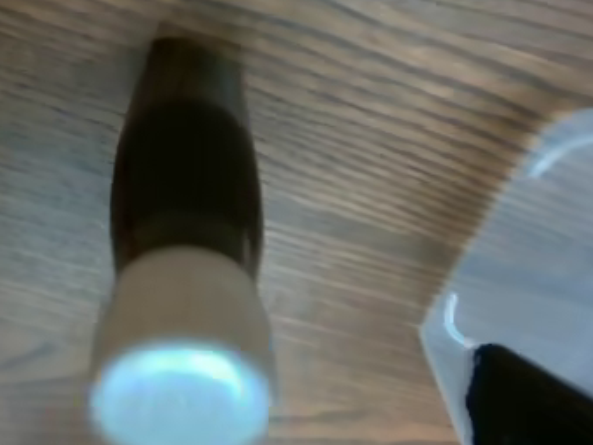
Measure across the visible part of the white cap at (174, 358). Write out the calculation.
Real span ≈ 2.6 cm
Endpoints: (96, 358), (271, 358)
Apparent span = 271 - 96 = 175 px
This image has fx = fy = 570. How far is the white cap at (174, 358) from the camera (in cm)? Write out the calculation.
Distance from the camera = focal length * real span / apparent span = 570 * 2.6 / 175 = 8.5 cm
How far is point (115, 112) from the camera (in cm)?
18.1
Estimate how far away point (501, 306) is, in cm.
22.3
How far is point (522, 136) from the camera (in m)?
0.189
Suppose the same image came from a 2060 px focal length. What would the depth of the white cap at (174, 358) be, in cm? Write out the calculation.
Distance from the camera = focal length * real span / apparent span = 2060 * 2.6 / 175 = 30.6 cm
